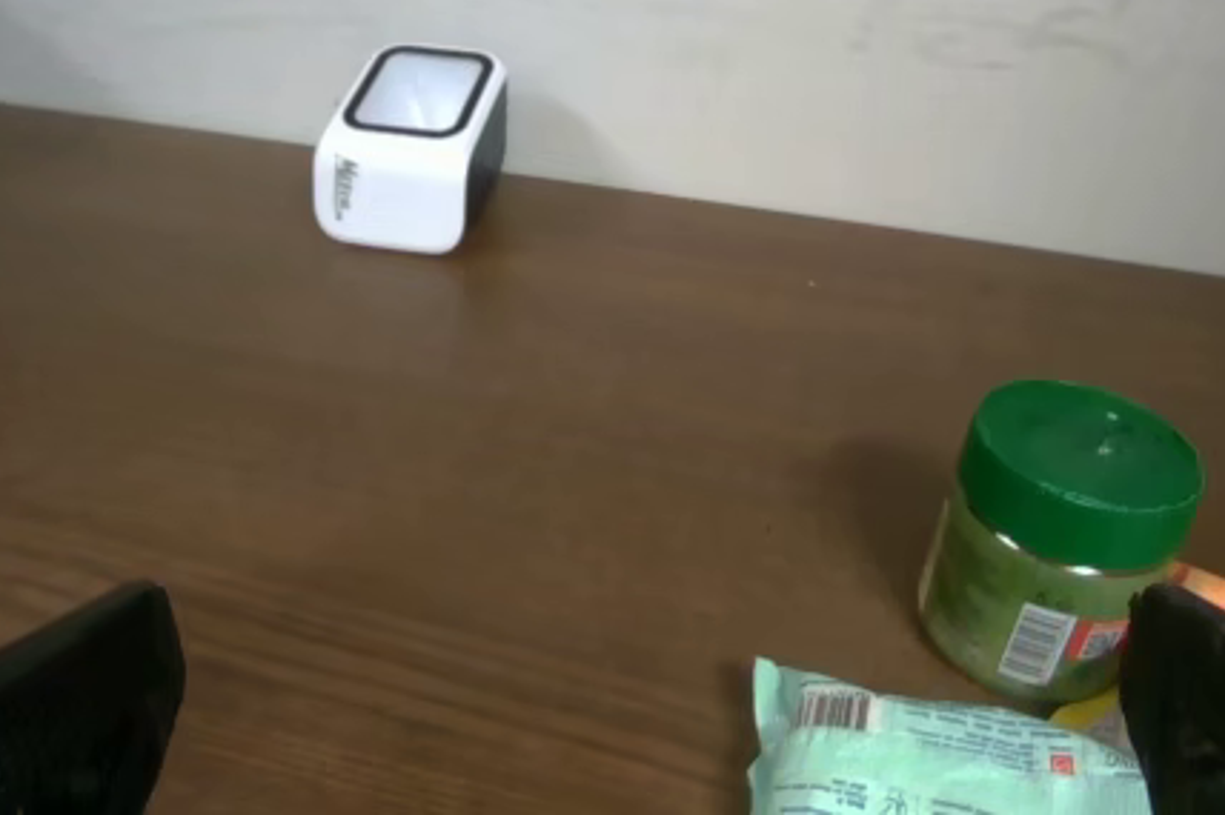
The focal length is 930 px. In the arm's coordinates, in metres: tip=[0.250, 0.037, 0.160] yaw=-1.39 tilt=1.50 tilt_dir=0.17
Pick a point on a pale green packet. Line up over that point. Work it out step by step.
Pale green packet: pixel (948, 744)
Where the gripper would land: below the image
Error right in the image ≈ 0.085 m
Error up in the image ≈ 0.083 m
Image right, in the arm's axes = (cos(yaw), sin(yaw)) = (cos(-1.39), sin(-1.39)) = (0.180, -0.984)
Image up, in the arm's axes = (-sin(yaw), cos(yaw)) = (0.984, 0.180)
Move = error right * image right + error up * image up = 0.085 * (0.180, -0.984) + 0.083 * (0.984, 0.180) = (0.097, -0.069) m
Target = tip + move = (0.250, 0.037) + (0.097, -0.069) = (0.347, -0.032) m
Distance to move = sqrt(0.097^2 + (-0.069)^2) = 0.119 m
Lined up to begin with (within 0.02 m)? 0.119 >= 0.02, so no
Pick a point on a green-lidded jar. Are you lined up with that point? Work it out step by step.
Green-lidded jar: pixel (1069, 541)
Where the gripper would land: below the image
Error right in the image ≈ 0.126 m
Error up in the image ≈ 0.128 m
Image right, in the arm's axes = (cos(yaw), sin(yaw)) = (cos(-1.39), sin(-1.39)) = (0.180, -0.984)
Image up, in the arm's axes = (-sin(yaw), cos(yaw)) = (0.984, 0.180)
Move = error right * image right + error up * image up = 0.126 * (0.180, -0.984) + 0.128 * (0.984, 0.180) = (0.149, -0.101) m
Target = tip + move = (0.250, 0.037) + (0.149, -0.101) = (0.399, -0.064) m
Distance to move = sqrt(0.149^2 + (-0.101)^2) = 0.180 m
Lined up (within 0.02 m)? 0.180 >= 0.02, so no
